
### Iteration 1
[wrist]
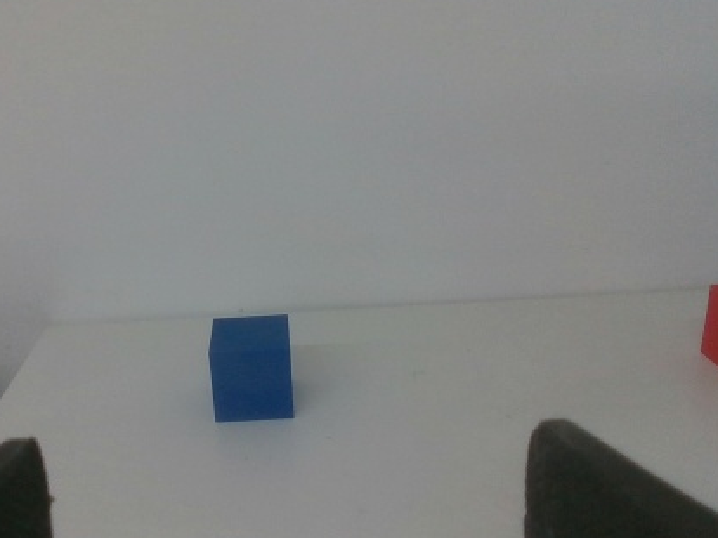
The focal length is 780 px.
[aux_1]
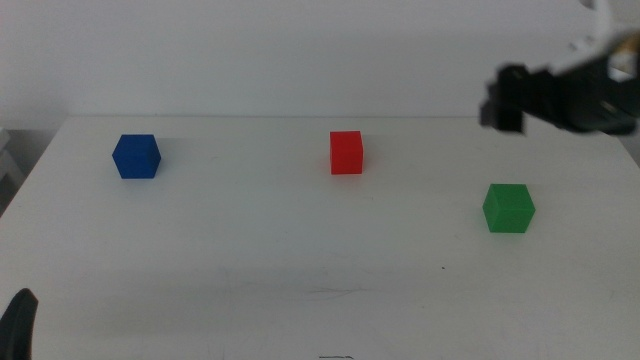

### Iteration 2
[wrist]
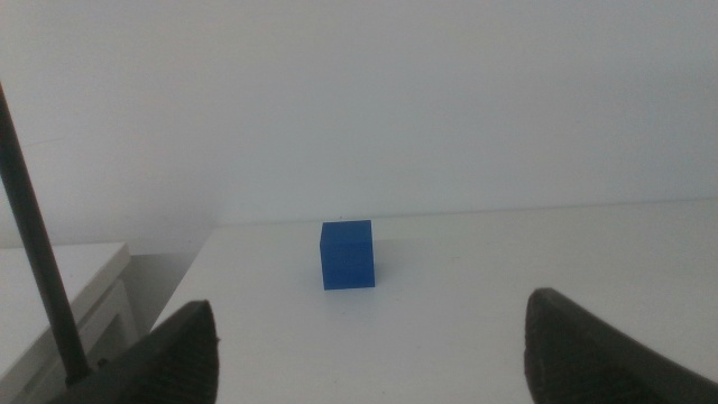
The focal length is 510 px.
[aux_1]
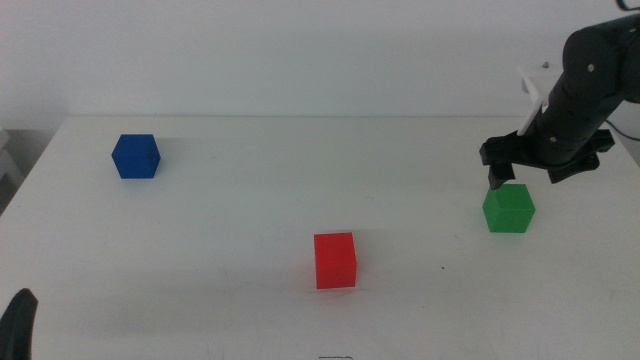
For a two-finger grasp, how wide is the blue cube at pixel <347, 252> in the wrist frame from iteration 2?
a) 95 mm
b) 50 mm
b
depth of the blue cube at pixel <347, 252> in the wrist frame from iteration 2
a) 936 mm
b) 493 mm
b
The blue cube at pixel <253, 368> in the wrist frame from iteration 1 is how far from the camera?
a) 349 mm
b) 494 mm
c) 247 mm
b
